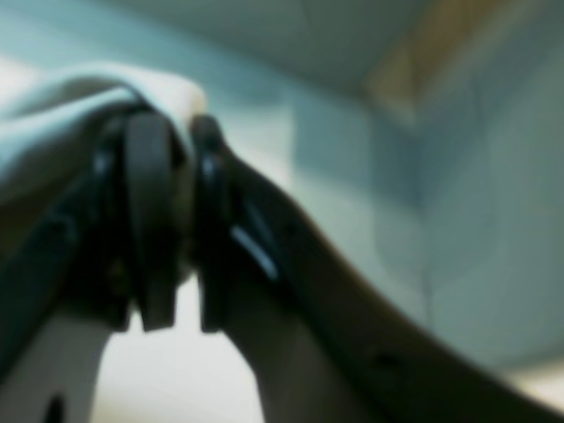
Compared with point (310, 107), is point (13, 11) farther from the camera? nope
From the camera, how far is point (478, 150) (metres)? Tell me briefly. Close to 0.549 m.
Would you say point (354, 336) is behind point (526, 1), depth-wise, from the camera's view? nope
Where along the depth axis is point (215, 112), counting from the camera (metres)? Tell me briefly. 0.548 m.
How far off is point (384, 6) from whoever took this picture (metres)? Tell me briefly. Point (384, 6) sits about 0.519 m away.
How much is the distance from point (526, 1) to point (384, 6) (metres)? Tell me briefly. About 0.142 m.
